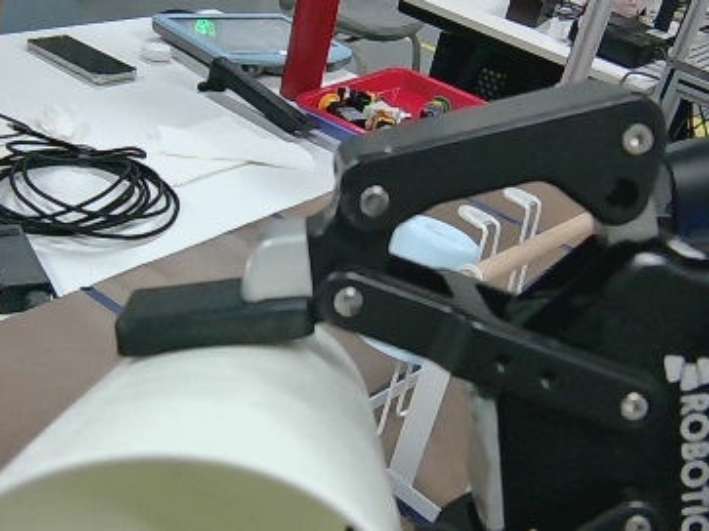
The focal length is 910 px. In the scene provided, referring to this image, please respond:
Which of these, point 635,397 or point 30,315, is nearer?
point 635,397

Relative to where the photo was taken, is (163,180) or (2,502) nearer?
(2,502)

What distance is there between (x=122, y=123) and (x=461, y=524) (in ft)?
3.538

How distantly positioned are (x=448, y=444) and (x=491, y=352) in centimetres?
52.0

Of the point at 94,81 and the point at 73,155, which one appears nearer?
the point at 73,155

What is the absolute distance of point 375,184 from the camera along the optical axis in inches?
6.19

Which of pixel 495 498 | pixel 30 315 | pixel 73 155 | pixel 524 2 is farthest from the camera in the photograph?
pixel 524 2

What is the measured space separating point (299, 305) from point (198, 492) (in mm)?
58

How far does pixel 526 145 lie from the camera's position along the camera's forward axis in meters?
0.158

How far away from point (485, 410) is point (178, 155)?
1025mm

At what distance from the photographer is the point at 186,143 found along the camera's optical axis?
1186mm

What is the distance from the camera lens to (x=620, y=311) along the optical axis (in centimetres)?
16.9

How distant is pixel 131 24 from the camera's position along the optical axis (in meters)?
1.548

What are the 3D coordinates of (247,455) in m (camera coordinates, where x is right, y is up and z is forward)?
(-0.015, -0.027, 0.127)

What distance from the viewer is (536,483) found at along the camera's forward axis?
0.580 ft

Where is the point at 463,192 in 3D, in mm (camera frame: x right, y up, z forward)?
(19, 13, 160)

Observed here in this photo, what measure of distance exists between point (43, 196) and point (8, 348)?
0.348 m

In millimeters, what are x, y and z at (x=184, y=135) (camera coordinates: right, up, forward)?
(-228, 174, 1208)

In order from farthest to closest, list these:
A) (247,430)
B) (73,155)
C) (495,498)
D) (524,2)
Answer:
(524,2) → (73,155) → (495,498) → (247,430)

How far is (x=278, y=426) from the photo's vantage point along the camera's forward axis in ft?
0.457

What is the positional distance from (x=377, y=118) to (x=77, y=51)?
0.465 meters

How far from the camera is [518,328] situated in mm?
169

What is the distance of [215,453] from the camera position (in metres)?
0.125
